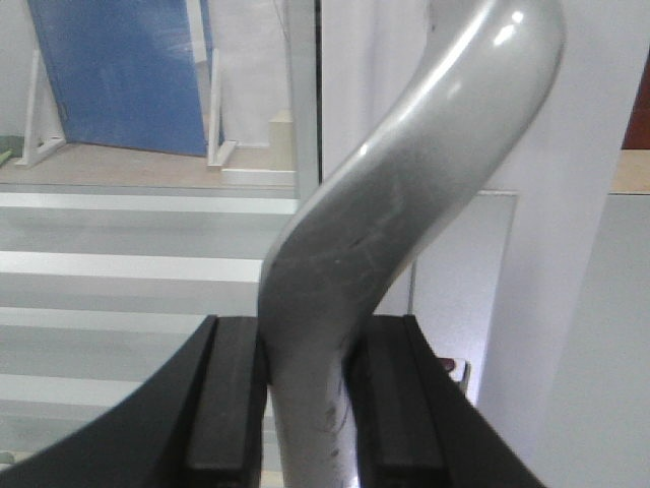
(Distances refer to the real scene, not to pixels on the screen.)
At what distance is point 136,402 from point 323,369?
36mm

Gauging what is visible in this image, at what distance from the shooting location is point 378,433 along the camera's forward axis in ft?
0.234

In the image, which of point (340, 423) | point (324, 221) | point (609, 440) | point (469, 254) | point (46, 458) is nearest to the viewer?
point (46, 458)

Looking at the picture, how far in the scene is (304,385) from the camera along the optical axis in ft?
0.326

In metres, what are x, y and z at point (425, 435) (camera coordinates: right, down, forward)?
(0.015, 0.030, 0.071)

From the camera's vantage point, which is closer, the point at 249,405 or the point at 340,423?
the point at 249,405

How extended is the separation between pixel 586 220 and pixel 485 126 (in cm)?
15.0

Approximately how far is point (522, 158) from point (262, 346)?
5.63 inches

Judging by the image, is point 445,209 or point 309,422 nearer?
point 445,209

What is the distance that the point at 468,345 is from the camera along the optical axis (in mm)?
233

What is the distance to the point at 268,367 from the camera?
0.322ft

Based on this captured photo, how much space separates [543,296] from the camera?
0.722 ft

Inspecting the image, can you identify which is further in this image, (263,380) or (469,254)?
(469,254)

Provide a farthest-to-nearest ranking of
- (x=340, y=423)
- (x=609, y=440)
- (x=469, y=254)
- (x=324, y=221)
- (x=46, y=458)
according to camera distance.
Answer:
(x=609, y=440), (x=469, y=254), (x=340, y=423), (x=324, y=221), (x=46, y=458)

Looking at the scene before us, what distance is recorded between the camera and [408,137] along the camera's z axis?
7.6cm

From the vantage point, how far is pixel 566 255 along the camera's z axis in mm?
209

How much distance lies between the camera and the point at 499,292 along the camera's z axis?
0.220 m

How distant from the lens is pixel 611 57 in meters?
0.176

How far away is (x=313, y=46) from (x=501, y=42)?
5.23 inches

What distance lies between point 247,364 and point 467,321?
163mm

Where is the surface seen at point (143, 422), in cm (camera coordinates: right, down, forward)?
(-2.3, 2.8, 6.9)

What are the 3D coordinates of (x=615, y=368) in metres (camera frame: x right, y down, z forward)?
(0.799, 0.392, 1.344)
